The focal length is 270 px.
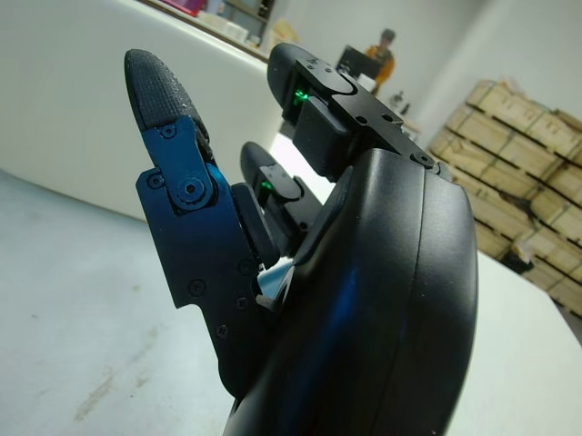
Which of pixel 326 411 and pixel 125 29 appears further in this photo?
pixel 125 29

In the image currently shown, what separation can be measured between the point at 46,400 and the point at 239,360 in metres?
0.156

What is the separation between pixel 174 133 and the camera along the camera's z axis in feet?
0.229

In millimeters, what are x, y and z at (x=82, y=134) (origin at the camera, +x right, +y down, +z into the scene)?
(-162, -64, 219)

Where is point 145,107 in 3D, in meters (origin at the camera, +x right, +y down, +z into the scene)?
(-0.036, -0.028, 0.070)

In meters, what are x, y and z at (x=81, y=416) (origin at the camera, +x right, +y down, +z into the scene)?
(-0.110, 0.110, 0.146)

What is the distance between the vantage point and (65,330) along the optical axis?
6.82 inches

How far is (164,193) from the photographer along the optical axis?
0.230 ft

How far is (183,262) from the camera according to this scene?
6.9 cm

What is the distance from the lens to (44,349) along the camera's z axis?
0.161 metres

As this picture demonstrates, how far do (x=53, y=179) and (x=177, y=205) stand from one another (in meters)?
0.245

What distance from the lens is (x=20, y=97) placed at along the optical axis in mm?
200

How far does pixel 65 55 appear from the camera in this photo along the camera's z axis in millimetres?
187

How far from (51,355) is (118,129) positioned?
16.3 cm

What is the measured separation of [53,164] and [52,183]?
0.019 metres

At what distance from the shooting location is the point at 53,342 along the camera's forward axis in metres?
0.165

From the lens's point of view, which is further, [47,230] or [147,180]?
[47,230]

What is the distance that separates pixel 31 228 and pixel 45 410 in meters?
0.139

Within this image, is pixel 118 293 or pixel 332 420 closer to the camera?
pixel 332 420

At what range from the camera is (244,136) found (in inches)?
8.73

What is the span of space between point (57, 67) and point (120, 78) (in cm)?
4.3
